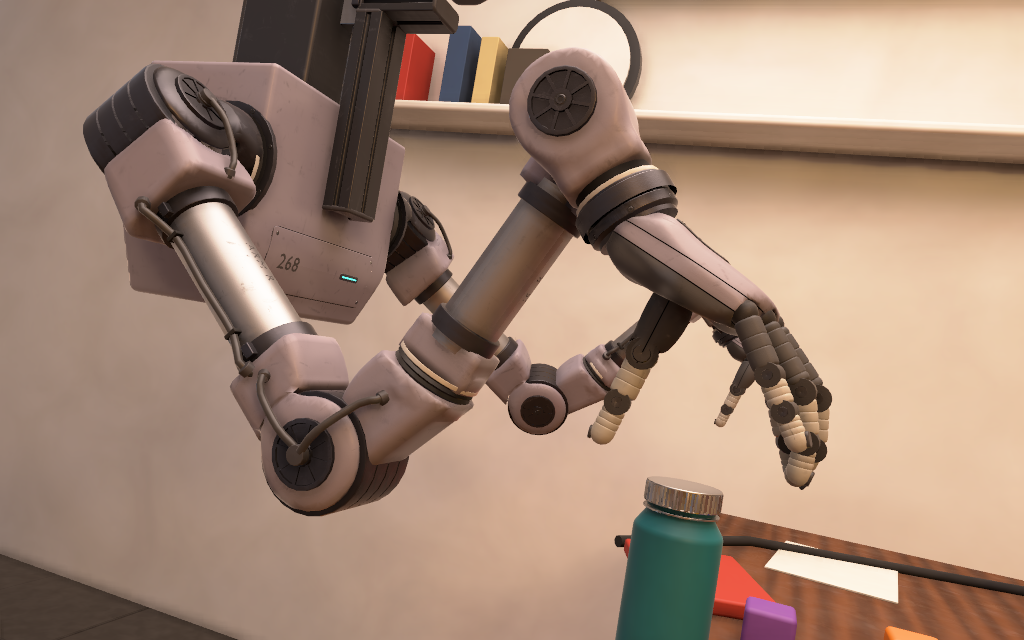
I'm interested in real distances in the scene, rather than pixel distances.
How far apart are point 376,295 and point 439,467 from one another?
0.52 metres

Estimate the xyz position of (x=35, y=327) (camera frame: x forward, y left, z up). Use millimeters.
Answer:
(2553, 1654, -26)

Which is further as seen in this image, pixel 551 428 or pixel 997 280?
pixel 997 280

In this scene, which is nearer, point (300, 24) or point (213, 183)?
point (213, 183)

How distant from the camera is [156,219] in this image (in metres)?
0.62

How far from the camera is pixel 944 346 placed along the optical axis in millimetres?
1619

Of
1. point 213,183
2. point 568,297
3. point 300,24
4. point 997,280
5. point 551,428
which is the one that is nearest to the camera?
point 213,183

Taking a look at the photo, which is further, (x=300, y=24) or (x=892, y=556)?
(x=892, y=556)

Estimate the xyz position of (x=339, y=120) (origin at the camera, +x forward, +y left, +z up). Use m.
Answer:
(0.851, 0.200, 0.231)

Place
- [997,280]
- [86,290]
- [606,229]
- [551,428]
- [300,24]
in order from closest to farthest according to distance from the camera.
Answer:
[606,229] → [300,24] → [551,428] → [997,280] → [86,290]

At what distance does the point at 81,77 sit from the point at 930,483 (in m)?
2.89

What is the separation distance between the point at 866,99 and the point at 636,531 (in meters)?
1.52

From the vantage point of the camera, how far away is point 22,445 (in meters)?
2.52

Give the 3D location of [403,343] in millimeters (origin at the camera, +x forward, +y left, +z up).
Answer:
(551, 81, -18)

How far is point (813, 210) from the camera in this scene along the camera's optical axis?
1.74 meters

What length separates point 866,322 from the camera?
65.98 inches

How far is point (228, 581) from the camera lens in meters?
2.19

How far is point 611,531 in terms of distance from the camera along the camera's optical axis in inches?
71.90

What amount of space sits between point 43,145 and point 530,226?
8.997 ft

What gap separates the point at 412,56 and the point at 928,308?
1430 mm

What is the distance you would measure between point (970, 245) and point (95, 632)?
2455mm

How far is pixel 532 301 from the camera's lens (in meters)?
1.95

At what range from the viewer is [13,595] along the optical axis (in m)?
2.21
